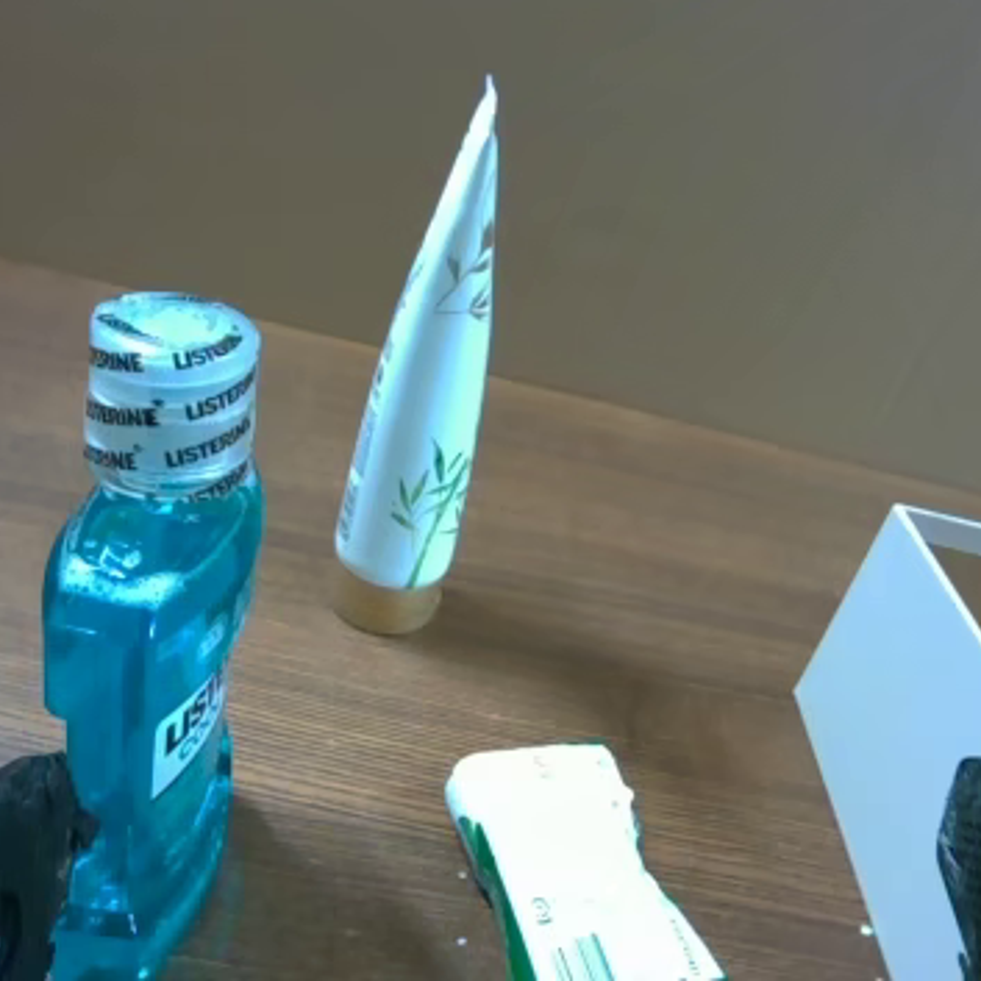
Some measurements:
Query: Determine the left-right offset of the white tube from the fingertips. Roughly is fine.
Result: Probably 3 cm left.
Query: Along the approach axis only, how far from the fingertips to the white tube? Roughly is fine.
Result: Roughly 23 cm.
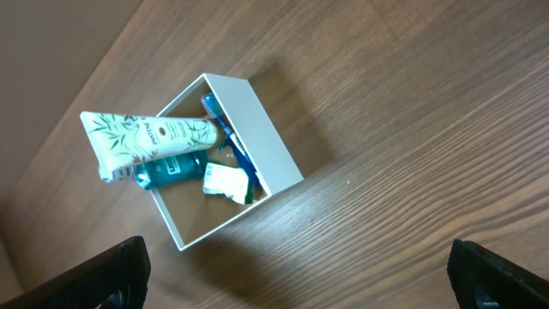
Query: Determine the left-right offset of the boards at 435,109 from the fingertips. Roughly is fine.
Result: Probably 16 cm right.
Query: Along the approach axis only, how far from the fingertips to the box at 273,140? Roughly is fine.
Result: Roughly 34 cm.
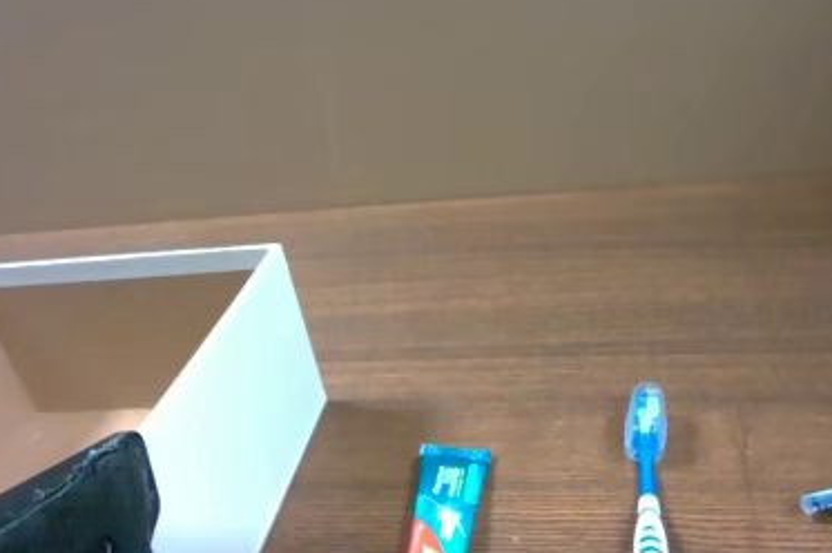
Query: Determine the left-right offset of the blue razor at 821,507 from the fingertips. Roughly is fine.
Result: Probably 13 cm right.
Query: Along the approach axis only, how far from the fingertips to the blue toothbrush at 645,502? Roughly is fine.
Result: Roughly 15 cm.
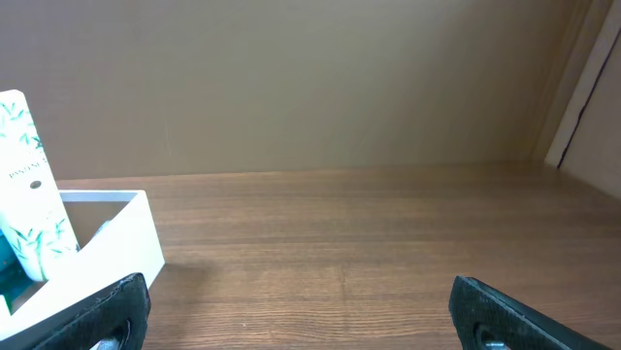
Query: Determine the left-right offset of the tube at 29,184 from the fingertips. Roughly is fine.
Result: Probably 27 cm left.
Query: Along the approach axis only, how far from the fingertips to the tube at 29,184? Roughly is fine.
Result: Roughly 19 cm.
